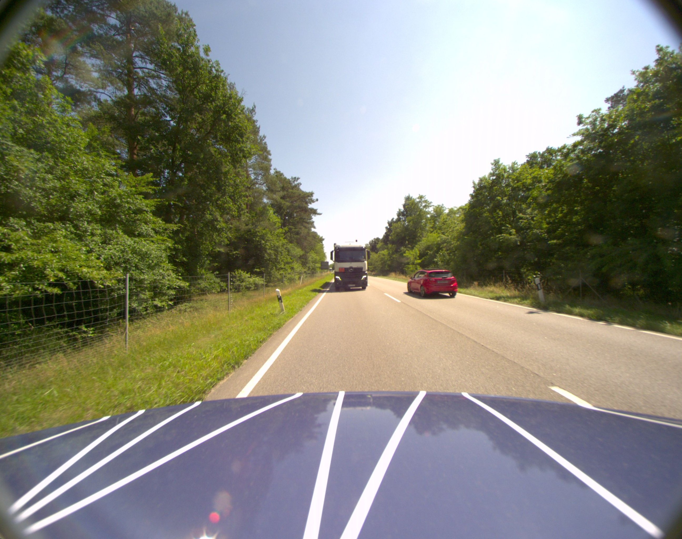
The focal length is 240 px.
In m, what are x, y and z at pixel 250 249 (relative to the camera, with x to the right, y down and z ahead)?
(-9.55, -2.33, 25.00)

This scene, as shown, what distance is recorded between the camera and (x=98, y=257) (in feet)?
23.7

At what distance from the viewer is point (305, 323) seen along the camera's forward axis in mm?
7669

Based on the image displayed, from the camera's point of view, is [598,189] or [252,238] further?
[252,238]

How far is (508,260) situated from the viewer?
60.0ft

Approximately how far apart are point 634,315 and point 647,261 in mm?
3543

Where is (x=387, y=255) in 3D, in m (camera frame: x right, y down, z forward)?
(10.92, -3.95, 57.77)

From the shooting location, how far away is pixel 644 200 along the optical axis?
8.61 meters

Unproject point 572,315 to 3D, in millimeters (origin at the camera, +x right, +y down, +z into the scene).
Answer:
(7074, 1337, 7366)

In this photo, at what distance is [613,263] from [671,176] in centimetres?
394

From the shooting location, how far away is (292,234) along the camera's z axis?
42.4 m

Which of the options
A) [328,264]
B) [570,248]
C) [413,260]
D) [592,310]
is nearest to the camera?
[592,310]

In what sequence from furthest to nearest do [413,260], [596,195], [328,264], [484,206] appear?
[328,264] → [413,260] → [484,206] → [596,195]

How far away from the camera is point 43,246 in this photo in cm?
683

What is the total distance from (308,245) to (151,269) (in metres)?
44.7

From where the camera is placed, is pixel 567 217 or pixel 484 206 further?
pixel 484 206

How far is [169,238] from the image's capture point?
12.5 meters

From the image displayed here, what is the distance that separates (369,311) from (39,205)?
1021 centimetres

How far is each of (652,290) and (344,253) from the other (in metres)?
15.5

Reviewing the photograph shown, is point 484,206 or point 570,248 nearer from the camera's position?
point 570,248

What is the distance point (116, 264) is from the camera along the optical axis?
7.45 m

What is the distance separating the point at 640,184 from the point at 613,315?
6.55 metres

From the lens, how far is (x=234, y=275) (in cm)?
2593
